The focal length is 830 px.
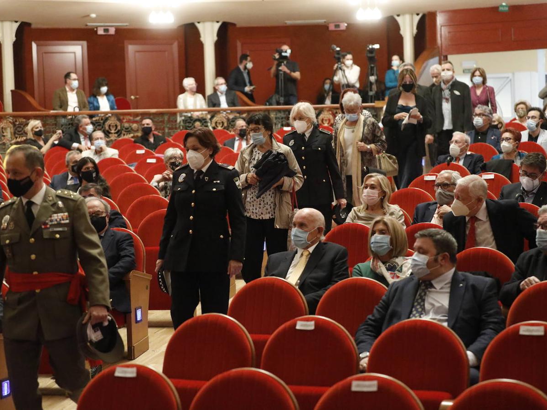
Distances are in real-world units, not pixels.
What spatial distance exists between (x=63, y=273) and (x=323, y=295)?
123 centimetres

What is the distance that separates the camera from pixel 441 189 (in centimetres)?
523

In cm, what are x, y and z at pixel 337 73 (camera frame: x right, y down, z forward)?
(114, -234, 1476)

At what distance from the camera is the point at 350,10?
49.6ft

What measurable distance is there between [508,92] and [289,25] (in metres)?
4.60

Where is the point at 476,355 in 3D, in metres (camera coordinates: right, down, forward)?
(0.82, 0.61, 3.35)

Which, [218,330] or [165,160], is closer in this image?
[218,330]

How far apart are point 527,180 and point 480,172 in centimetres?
154

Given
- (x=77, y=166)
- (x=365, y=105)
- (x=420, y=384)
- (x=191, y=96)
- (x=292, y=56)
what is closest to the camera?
(x=420, y=384)

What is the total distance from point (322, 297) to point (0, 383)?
5.37ft

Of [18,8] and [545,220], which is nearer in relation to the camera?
[545,220]

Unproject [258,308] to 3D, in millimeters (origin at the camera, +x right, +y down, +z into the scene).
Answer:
(-72, 489, 3904)

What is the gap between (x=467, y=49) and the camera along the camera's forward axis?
49.9 feet

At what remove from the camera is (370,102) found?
12.9 m

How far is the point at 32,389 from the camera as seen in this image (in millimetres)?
3300

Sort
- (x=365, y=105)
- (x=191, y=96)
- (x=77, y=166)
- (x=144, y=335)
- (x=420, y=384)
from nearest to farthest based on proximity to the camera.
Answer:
(x=420, y=384), (x=144, y=335), (x=77, y=166), (x=365, y=105), (x=191, y=96)

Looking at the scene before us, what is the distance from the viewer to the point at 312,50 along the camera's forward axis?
1679 cm

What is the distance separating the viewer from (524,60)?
53.8 ft

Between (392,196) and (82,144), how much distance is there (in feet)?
16.8

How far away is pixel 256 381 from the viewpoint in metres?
2.80

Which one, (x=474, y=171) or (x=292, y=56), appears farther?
(x=292, y=56)

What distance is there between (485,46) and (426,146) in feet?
22.8

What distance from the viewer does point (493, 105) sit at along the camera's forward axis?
9.82m
